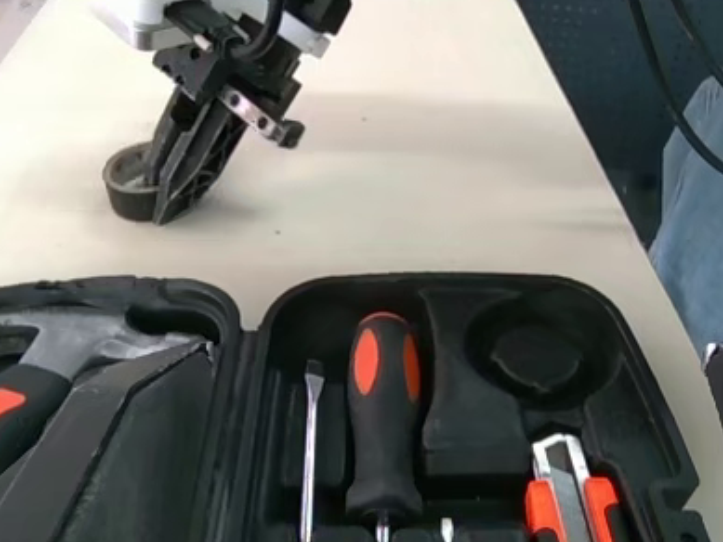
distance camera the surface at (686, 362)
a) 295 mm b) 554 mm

a

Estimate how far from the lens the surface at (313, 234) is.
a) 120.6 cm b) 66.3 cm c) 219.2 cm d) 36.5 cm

d

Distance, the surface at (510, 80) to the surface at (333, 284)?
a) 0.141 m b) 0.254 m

b

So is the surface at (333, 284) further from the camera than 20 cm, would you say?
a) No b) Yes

b

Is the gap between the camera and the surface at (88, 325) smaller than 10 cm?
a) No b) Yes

a

